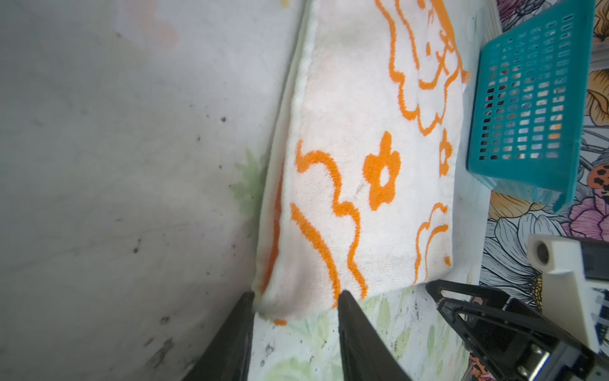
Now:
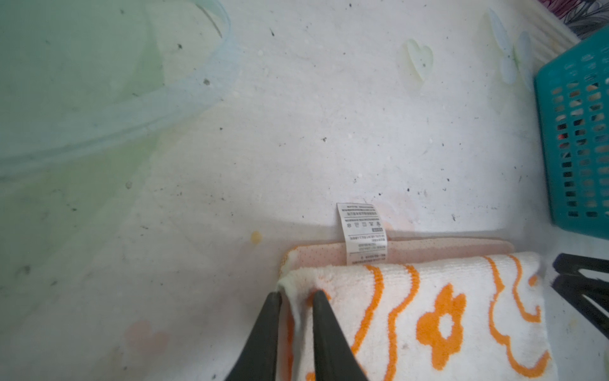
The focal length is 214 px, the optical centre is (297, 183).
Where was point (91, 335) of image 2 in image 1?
out of view
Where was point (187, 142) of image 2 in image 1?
out of view
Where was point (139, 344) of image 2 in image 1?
[140, 19]
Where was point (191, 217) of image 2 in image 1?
out of view
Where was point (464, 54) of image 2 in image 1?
out of view
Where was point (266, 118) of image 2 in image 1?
out of view
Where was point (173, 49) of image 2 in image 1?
out of view
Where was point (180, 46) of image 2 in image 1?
out of view
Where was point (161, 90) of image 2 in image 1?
out of view
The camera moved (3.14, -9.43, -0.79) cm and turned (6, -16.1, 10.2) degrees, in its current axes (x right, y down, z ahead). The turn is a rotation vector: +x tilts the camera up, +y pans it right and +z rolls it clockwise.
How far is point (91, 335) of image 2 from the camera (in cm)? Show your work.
In image 1: out of view, so can't triangulate
Depth by eye ~ 8.3 cm
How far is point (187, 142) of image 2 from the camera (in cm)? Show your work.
In image 1: out of view, so can't triangulate
Depth by eye ~ 10.3 cm
